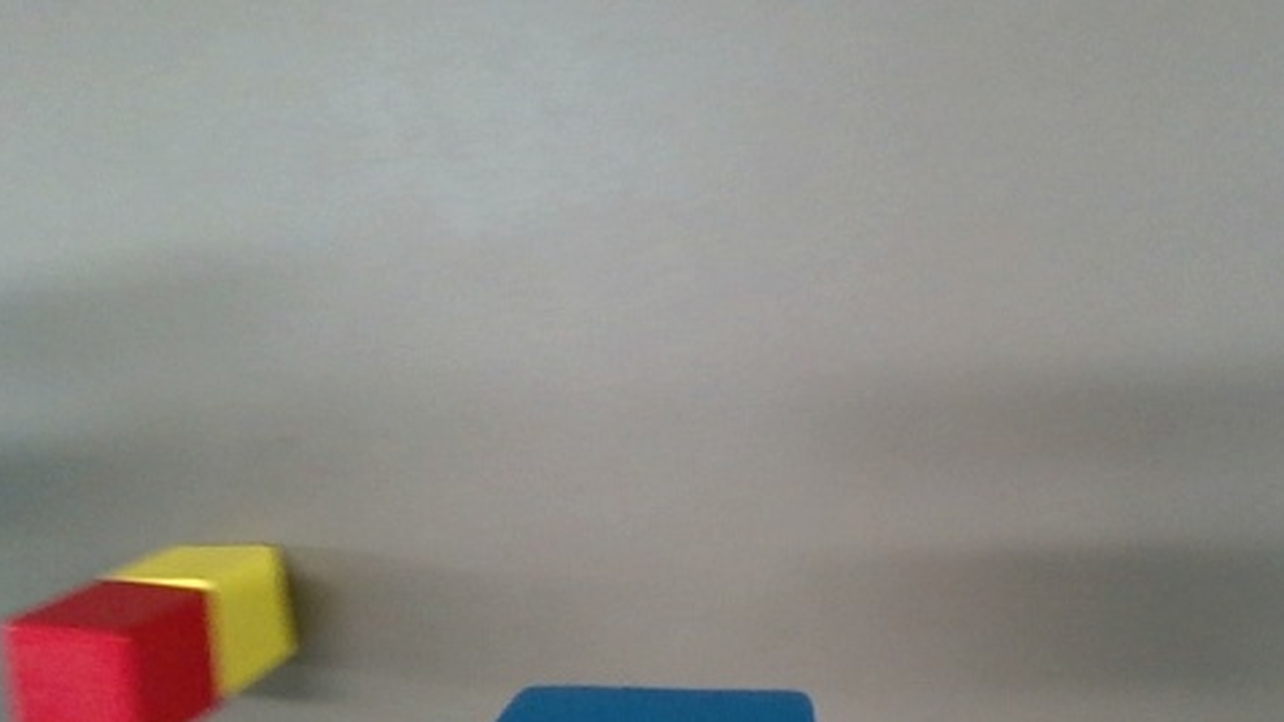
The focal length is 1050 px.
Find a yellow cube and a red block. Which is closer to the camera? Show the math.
Yellow cube: pixel (240, 577), depth: about 41.6 cm
Red block: pixel (109, 664), depth: about 35.2 cm
Compare the depths: 35.2 < 41.6
Closer to the camera: red block
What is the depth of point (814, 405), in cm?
39.2
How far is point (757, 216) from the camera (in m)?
0.378
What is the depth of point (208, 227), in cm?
40.9
